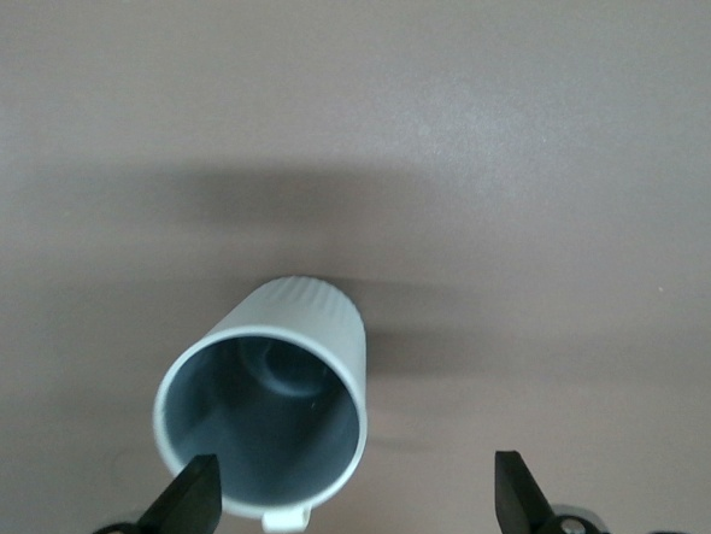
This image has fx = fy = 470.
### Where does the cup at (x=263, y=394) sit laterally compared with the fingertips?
About 0.059 metres to the left.

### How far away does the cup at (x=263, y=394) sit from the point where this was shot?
Maybe 0.262 metres.

